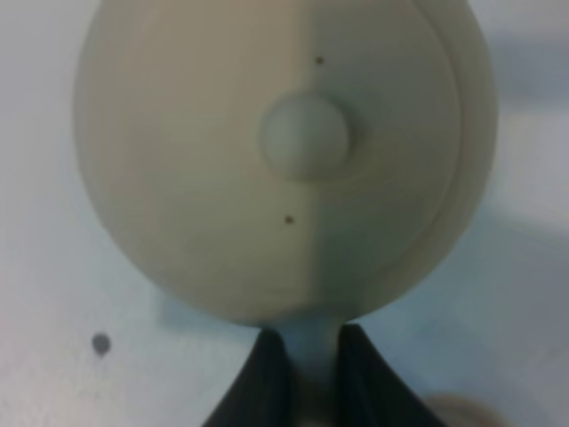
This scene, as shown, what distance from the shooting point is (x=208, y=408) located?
0.719 feet

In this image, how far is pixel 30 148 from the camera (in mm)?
223

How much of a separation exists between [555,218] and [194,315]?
168mm

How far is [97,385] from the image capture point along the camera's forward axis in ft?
0.709

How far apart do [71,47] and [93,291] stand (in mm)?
103

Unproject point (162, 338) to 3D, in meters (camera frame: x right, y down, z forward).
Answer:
(-0.050, 0.050, 0.220)

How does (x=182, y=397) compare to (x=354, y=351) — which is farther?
(x=182, y=397)

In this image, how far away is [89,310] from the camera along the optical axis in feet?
0.717

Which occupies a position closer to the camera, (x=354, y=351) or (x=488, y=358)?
(x=354, y=351)

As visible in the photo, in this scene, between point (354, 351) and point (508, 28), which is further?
point (508, 28)

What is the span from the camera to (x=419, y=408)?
83 mm

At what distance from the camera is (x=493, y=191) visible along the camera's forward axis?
0.812 ft

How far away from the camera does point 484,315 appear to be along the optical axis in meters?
0.237

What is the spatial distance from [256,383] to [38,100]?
0.182 meters

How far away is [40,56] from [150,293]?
0.109 meters

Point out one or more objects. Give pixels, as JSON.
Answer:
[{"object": "teapot", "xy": [268, 160]}]

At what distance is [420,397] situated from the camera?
9.05 inches

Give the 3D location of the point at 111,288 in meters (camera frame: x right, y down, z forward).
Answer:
(-0.071, 0.030, 0.221)
